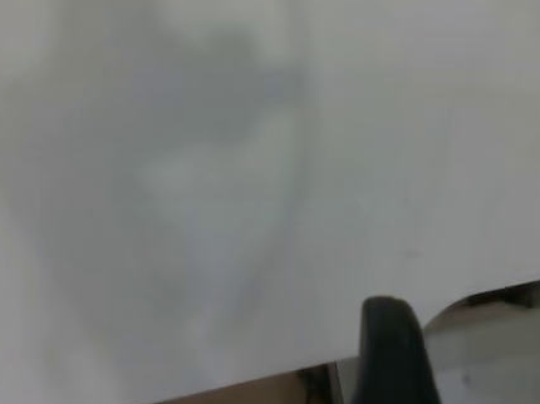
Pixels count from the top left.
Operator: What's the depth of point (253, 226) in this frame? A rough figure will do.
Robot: Approximately 0.45 metres.
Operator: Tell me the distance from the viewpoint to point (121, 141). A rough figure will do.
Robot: Approximately 0.43 metres.
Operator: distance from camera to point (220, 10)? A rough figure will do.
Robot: Approximately 0.41 metres.
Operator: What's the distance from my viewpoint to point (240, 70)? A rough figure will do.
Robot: Approximately 0.42 metres.
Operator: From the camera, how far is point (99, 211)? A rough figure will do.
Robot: Approximately 0.44 metres.
